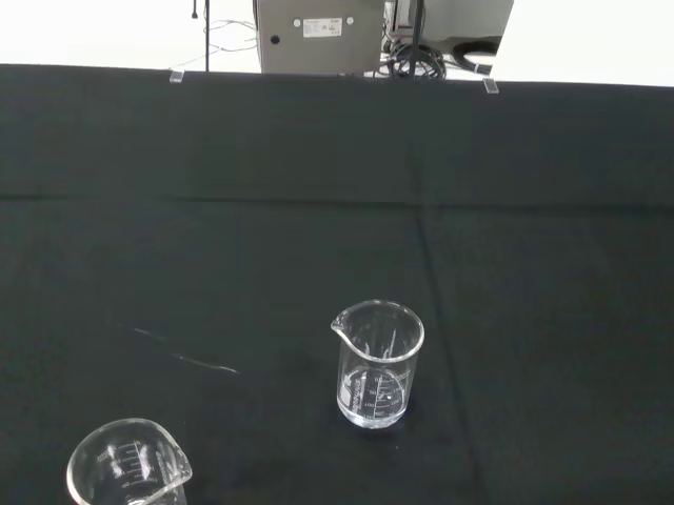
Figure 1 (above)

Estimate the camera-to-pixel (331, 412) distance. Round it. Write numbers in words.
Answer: Fifty-six centimetres
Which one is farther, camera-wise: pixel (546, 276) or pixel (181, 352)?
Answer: Pixel (546, 276)
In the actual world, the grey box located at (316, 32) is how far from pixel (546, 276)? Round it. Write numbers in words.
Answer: One hundred sixty-two centimetres
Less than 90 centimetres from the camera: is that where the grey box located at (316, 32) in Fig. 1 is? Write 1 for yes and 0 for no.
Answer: 0
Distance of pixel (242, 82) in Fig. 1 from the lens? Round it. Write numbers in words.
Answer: Ninety-nine centimetres
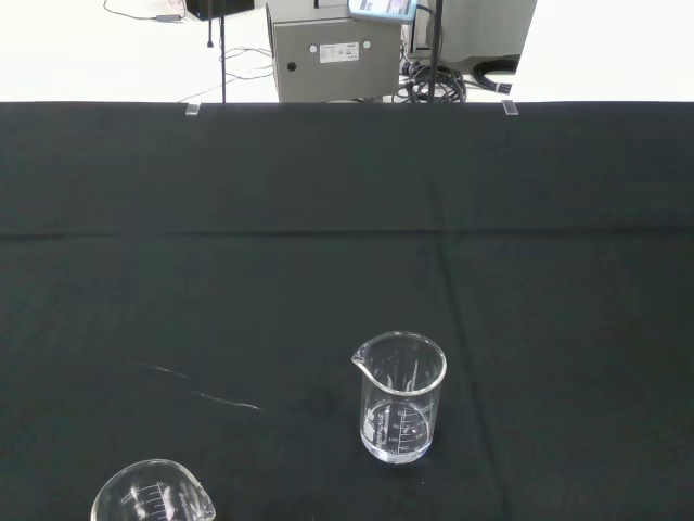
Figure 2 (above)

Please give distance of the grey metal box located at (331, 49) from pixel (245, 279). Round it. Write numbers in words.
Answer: One hundred fifty-seven centimetres
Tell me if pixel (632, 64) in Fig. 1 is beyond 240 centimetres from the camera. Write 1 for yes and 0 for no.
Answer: 0
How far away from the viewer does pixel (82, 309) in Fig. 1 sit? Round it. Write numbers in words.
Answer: Sixty-three centimetres
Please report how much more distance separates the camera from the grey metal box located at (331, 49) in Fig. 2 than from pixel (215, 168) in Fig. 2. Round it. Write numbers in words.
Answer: One hundred twenty-three centimetres
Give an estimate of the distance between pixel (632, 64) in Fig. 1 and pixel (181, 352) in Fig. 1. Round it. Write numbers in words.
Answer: One hundred six centimetres
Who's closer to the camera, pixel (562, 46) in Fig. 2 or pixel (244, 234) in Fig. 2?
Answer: Pixel (244, 234) in Fig. 2
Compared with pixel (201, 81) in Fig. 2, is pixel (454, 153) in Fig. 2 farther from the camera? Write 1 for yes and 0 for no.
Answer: 0
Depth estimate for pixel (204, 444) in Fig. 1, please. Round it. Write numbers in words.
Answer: Fifty-three centimetres
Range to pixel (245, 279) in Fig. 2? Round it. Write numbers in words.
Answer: Seventy-three centimetres
